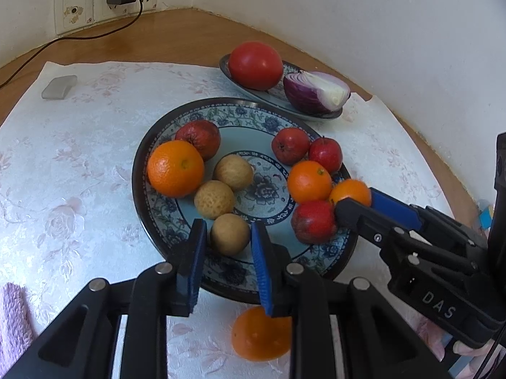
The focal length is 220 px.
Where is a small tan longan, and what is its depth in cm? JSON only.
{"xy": [229, 234], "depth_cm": 11.3}
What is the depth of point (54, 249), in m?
0.10
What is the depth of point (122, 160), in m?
0.15
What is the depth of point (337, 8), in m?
0.35
